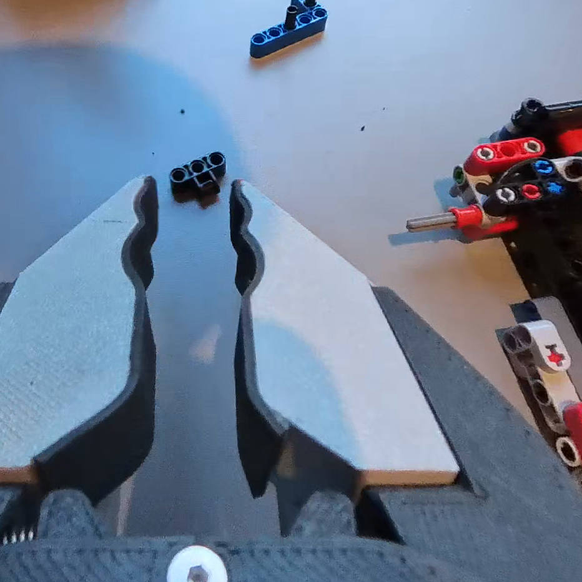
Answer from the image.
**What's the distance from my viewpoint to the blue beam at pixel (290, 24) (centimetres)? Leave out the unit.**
21

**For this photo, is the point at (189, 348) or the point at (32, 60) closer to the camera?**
point at (189, 348)

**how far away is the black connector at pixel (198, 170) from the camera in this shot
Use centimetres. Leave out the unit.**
19

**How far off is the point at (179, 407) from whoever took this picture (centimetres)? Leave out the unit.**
16

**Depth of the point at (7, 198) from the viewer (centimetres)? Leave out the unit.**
18

